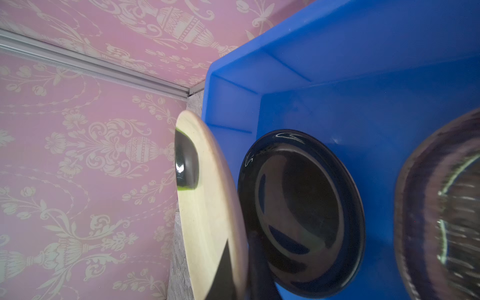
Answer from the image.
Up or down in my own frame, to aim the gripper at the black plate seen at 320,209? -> down
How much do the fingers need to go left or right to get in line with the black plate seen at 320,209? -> right by 77 millimeters
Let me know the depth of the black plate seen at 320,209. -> 162 millimeters
